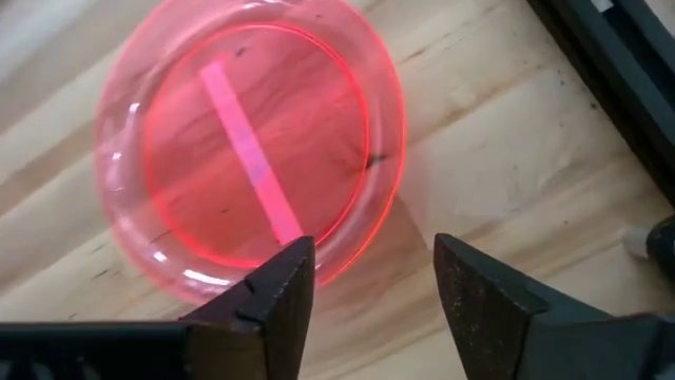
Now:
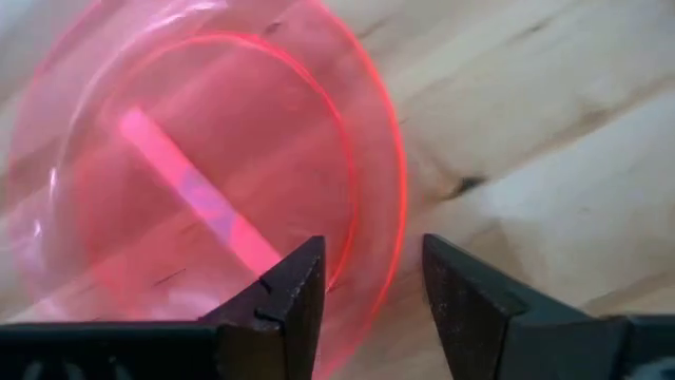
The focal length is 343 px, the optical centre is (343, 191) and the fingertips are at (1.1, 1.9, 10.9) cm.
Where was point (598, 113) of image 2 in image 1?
[457, 111]
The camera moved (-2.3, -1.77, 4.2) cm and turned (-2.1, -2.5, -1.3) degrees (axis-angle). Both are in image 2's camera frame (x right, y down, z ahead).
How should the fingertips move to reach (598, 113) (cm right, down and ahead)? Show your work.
Same point in image 1: (457, 111)
Lens distortion: small
With the camera's turn undone = (457, 111) rotated by (2.1, 2.5, 1.3) degrees = (477, 99)
Parallax in x = 477 − 598 = -121 px
Pixels from centre = 477 − 343 = 134 px
Depth = (focal length × move right − pixels from centre × move ahead) / parallax = (343 × (-2.3) − 134 × 4.2) / (-121) = (-788.9 − 562.8) / (-121) = -1351.7 / (-121) = 11.2 cm
Right of the camera ≈ 8.5 cm
Down from the camera ≈ -2.6 cm
Offset = (right, down, depth) − fingertips = (8.5, -2.6, 11.2) − (1.1, 1.9, 10.9) = (7.4, -4.5, 0.3) cm
Between the fingers? no
